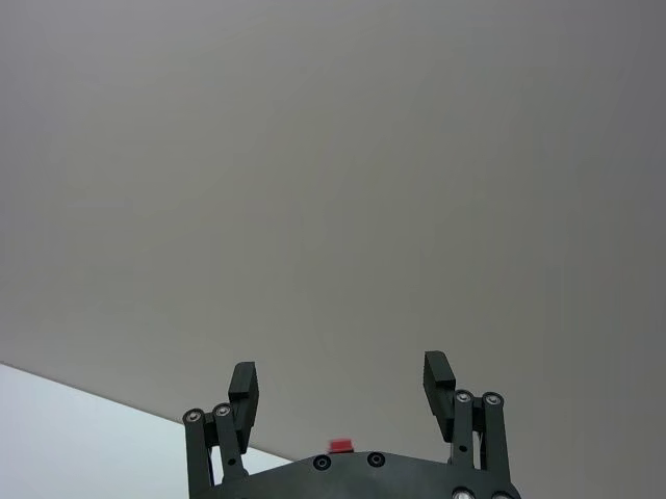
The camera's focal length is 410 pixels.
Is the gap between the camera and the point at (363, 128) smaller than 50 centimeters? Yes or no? yes
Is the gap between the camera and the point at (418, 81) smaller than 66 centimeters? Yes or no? yes
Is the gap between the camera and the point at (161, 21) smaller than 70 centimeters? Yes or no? yes
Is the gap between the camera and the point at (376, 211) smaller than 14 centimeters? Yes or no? no
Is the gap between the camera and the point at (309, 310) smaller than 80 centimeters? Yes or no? yes
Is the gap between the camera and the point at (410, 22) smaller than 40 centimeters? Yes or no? yes
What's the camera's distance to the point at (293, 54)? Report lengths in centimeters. About 31.9 centimeters.
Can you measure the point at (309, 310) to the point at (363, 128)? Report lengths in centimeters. 15.8 centimeters or so.
